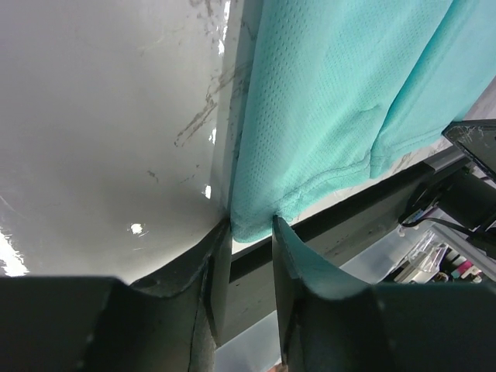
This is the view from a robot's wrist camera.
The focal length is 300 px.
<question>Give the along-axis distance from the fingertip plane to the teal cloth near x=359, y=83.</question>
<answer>About 0.036 meters along the axis.</answer>
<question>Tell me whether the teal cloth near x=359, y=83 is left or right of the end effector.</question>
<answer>Pretty sure it's right.</answer>
